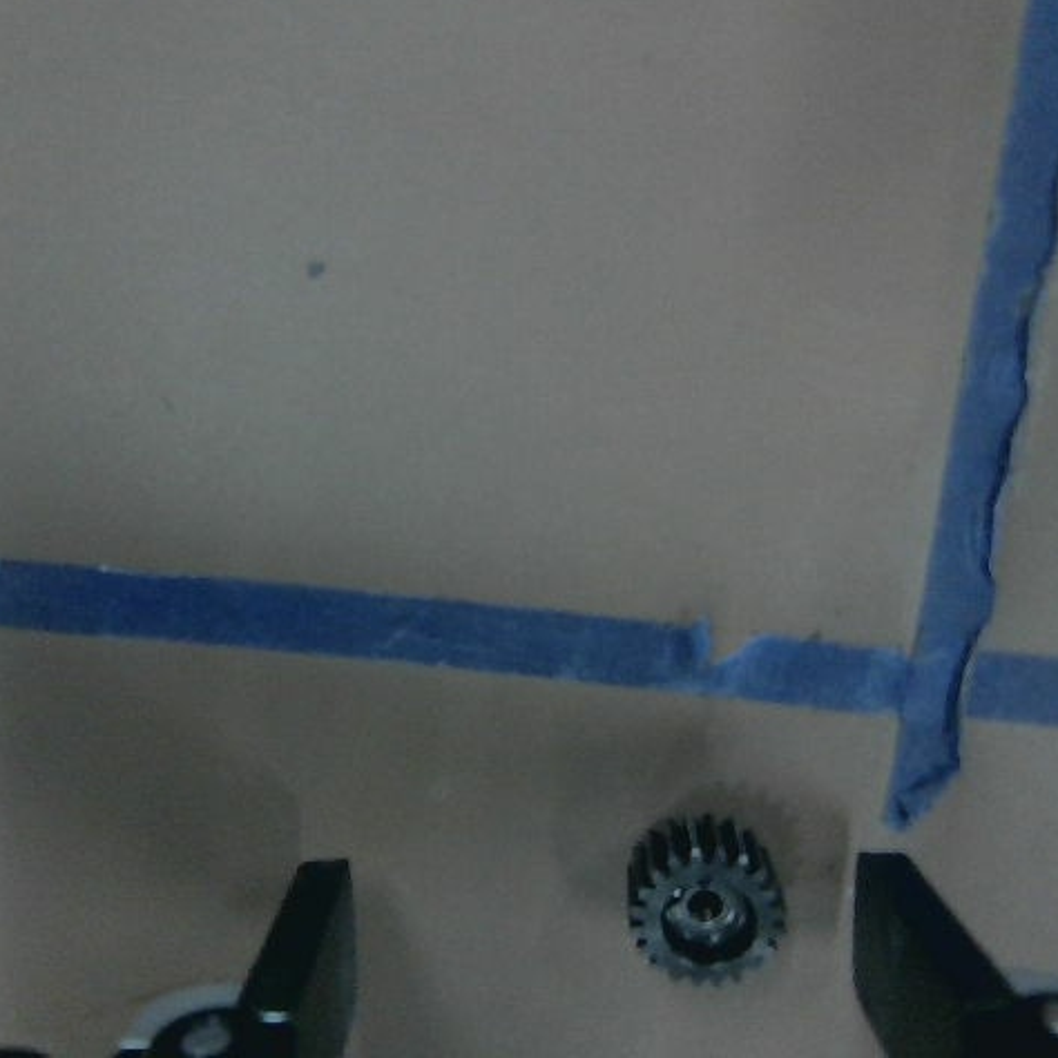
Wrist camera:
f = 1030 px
The small dark gear width? (in cm) Format: JSON
Answer:
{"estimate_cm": 2.1}
